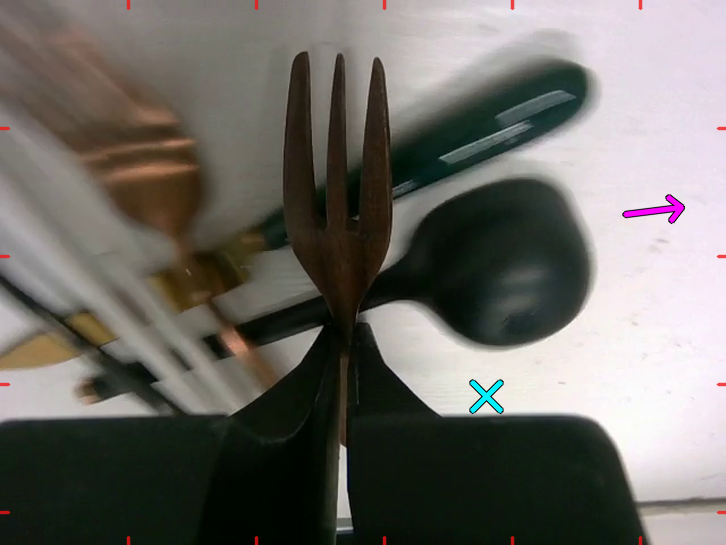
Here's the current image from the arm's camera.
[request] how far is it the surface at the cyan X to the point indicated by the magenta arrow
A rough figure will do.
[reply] 4 inches.
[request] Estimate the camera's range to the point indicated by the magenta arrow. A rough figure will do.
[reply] 5 inches.
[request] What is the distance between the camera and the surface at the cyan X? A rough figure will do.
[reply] 7 inches.
